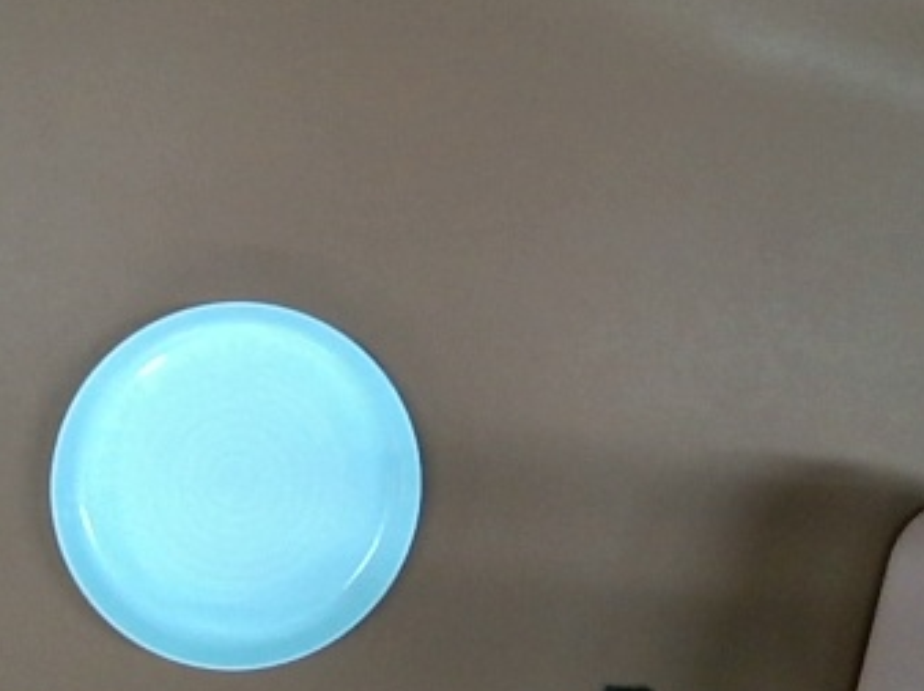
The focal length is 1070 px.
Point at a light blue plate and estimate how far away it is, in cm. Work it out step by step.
Location: (237, 467)
Endpoints: (50, 485), (420, 485)
Size in pixels = 420 - 50 = 370 px
Real size ≈ 18.7 cm
Distance from the camera = focal length · real size / size in pixels = 1070 · 18.7 / 370 = 54.1 cm
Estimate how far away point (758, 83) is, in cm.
59.4
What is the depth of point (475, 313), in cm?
57.2
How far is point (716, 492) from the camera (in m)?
0.59
